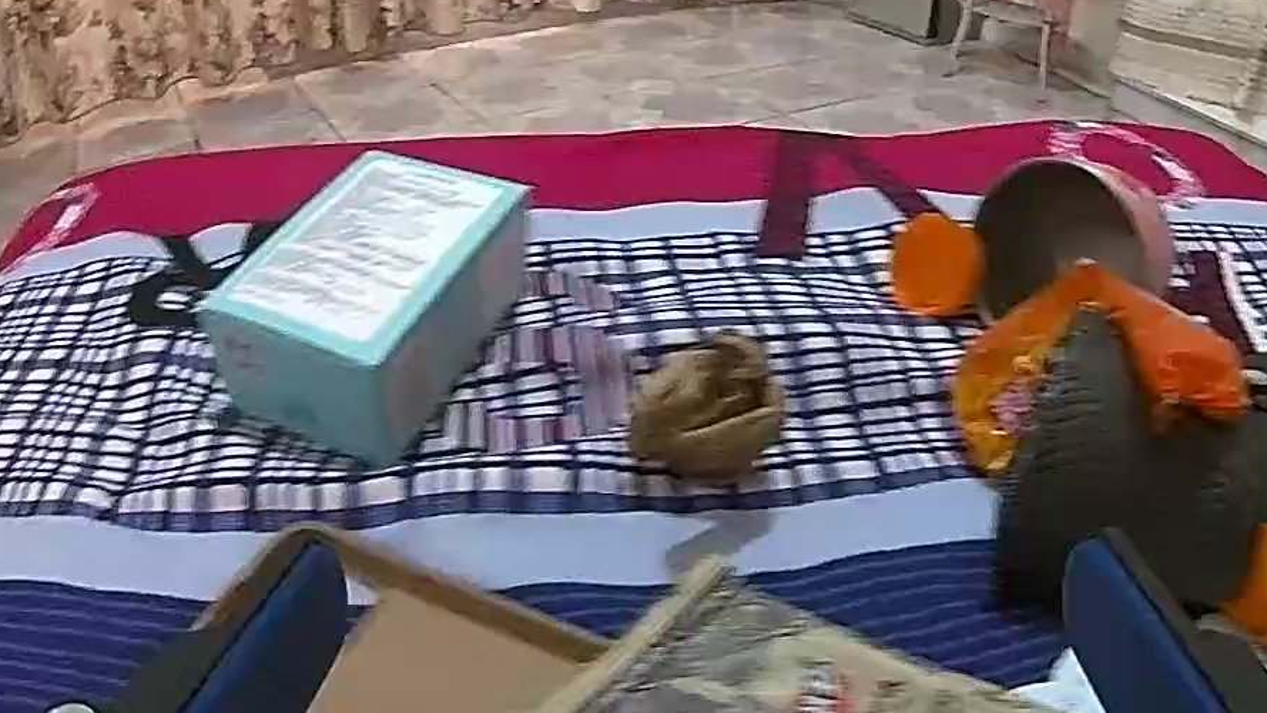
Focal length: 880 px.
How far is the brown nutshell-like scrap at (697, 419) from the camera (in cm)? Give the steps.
Physical span: about 4.7 cm
Endpoints: (629, 448), (778, 385)
Apparent span = sqrt((778 - 629)^2 + (448 - 385)^2) = 162 px
Depth = focal length * physical span / apparent span = 880 * 4.7 / 162 = 25.5 cm
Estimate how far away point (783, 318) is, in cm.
32.6
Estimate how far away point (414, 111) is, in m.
1.932
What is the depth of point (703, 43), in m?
2.474
